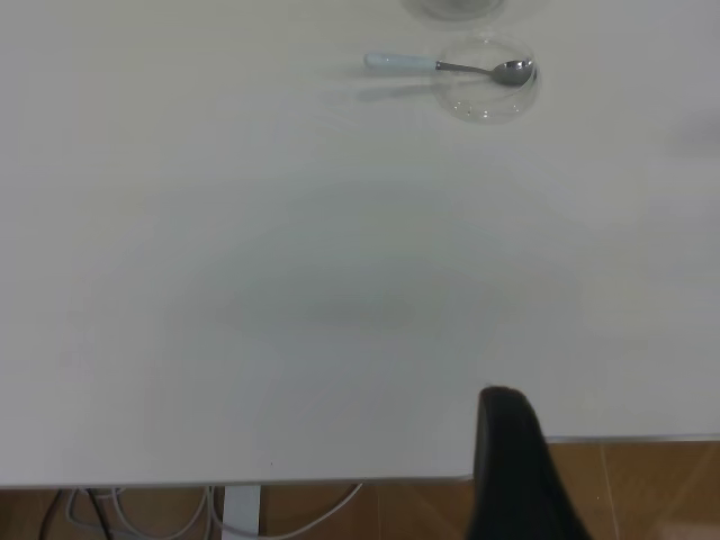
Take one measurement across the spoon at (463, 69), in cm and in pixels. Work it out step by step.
Physical size ≈ 13.9 cm
Opposite edges: (365, 65), (533, 73)
Apparent size = √((533 - 365)² + (73 - 65)²) = 168 px
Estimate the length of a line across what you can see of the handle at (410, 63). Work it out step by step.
Physical size ≈ 6.0 cm
Opposite edges: (364, 60), (436, 65)
Apparent size = √((436 - 364)² + (65 - 60)²) = 72 px
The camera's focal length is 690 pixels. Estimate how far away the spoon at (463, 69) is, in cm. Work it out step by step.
Depth = focal length × physical size / apparent size = 690 × 13.9 / 168 = 57.1 cm
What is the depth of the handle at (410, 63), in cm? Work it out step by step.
Depth = focal length × physical size / apparent size = 690 × 6.0 / 72 = 57.5 cm
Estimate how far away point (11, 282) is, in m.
0.500
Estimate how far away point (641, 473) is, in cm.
119.9
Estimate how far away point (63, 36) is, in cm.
59.5
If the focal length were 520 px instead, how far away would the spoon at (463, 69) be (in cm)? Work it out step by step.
Depth = focal length × physical size / apparent size = 520 × 13.9 / 168 = 43.0 cm
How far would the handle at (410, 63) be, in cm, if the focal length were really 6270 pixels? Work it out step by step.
Depth = focal length × physical size / apparent size = 6270 × 6.0 / 72 = 522.5 cm
